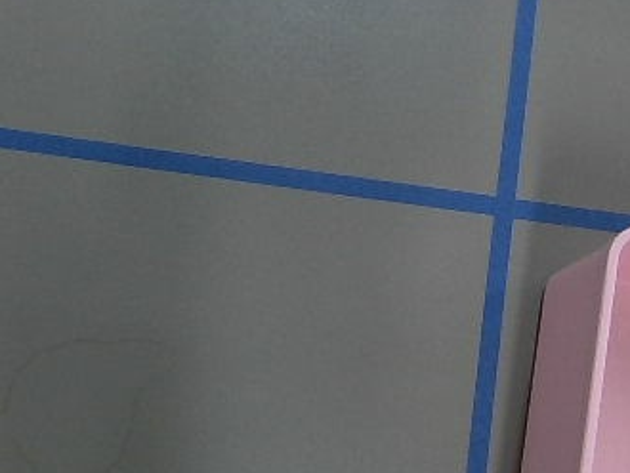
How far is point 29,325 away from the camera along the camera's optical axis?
0.429m

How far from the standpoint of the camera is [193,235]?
0.439 metres

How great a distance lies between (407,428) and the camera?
43.4 cm

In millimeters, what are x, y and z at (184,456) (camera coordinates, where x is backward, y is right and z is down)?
(-427, -63, 107)

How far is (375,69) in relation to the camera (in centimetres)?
45.3

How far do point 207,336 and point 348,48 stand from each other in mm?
163

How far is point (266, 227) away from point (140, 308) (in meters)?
0.074

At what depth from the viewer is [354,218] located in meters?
0.444

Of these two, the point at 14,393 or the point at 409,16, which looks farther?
the point at 409,16

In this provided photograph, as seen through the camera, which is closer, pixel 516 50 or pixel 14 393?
pixel 14 393

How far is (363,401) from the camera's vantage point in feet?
1.425

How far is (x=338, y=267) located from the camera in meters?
0.441

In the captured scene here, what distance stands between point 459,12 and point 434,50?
25 mm

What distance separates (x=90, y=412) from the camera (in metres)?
0.426

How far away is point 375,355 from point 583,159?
147mm

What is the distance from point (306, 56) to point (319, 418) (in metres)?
0.183

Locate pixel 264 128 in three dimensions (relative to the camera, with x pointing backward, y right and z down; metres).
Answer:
(-0.446, -0.026, -0.055)

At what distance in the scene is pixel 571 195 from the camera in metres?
0.452

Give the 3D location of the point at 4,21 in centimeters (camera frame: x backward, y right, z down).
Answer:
(-44.4, -15.7, -10.9)

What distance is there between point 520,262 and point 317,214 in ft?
0.344
